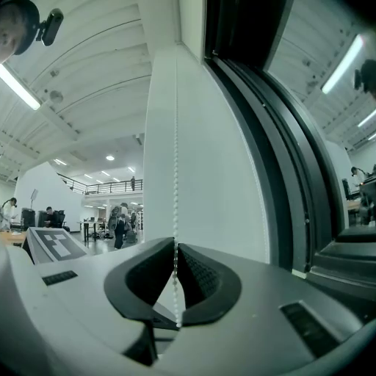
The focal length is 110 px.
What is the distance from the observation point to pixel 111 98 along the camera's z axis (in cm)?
103.2

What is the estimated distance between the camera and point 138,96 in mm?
1122

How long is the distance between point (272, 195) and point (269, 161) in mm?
71

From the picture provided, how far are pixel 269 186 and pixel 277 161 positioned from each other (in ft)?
0.193

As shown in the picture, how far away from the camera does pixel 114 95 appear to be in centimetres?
100.9

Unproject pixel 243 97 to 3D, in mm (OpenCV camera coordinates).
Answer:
(164, -257, 254)

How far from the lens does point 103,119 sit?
1.309 m

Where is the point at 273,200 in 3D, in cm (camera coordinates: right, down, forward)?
(16.2, 2.2, 18.6)

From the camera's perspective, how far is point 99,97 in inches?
37.00

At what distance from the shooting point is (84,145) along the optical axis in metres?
1.500

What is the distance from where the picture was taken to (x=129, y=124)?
57.72 inches

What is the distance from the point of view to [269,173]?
0.198m

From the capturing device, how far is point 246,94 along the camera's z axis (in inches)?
9.41

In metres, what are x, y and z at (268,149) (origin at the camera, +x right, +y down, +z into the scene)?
(0.174, -0.082, 0.209)
